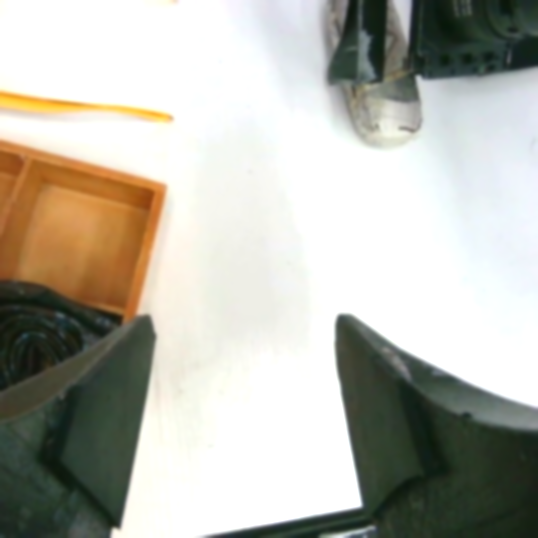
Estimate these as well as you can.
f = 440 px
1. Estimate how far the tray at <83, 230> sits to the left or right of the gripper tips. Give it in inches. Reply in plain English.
It comes to 4.5 in to the left.
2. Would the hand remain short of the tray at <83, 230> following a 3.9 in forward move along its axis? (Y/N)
Y.
